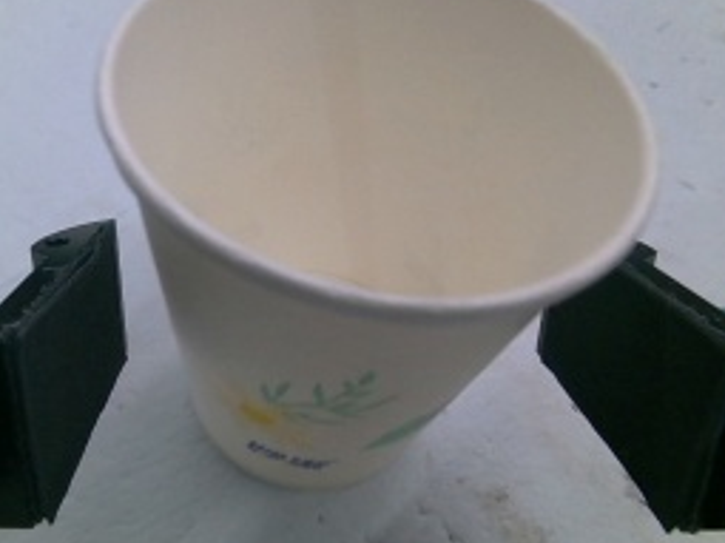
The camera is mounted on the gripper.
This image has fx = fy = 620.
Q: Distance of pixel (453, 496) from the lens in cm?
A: 13.2 centimetres
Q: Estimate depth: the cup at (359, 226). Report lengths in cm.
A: 13.3 centimetres
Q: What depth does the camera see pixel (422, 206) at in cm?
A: 12.3 centimetres
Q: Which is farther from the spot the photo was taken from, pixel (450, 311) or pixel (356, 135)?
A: pixel (356, 135)
